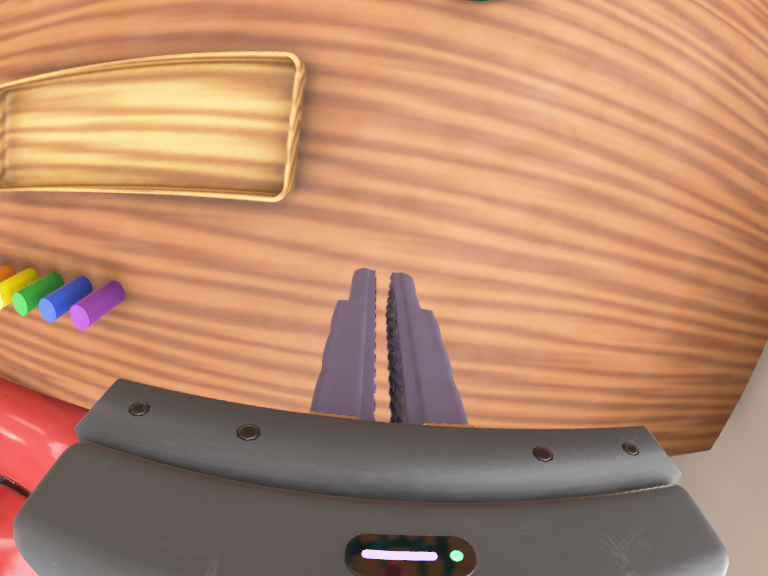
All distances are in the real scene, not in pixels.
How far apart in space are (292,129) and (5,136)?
0.907ft

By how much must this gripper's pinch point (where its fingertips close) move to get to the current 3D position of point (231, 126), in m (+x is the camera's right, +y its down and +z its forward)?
(-0.096, -0.106, 0.018)

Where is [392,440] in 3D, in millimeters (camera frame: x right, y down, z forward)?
(2, 29, 72)

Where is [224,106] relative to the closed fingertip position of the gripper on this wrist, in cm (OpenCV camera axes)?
(-10.1, -11.9, 1.3)

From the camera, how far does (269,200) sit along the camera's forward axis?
0.22m

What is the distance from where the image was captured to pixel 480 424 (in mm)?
316

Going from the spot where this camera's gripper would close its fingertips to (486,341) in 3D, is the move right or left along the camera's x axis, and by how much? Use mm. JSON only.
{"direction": "right", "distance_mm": 78}

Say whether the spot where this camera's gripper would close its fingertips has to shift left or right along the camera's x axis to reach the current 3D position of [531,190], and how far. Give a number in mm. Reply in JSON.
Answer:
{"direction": "right", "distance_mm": 100}

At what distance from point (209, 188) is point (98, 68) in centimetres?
12.4

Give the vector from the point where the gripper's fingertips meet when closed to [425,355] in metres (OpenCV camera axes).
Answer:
(0.015, 0.020, -0.082)

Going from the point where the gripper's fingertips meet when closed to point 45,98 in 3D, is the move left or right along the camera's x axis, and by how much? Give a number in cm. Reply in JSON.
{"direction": "left", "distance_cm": 26.7}

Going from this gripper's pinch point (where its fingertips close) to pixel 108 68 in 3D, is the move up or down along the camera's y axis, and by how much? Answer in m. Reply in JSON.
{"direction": "up", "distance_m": 0.152}

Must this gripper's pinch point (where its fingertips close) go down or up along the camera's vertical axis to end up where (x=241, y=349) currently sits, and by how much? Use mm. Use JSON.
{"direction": "down", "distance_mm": 45}

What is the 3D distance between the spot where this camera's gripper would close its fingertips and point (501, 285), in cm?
10.5

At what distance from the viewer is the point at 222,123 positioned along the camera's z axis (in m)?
0.23

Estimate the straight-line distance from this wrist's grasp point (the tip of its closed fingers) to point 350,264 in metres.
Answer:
0.06

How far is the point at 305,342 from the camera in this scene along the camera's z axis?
0.29 metres

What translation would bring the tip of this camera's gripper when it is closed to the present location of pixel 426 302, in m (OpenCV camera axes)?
(0.031, 0.008, 0.067)

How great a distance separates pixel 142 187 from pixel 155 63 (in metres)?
0.08

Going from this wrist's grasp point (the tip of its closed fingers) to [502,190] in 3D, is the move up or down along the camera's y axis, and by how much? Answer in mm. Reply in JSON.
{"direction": "up", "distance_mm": 66}
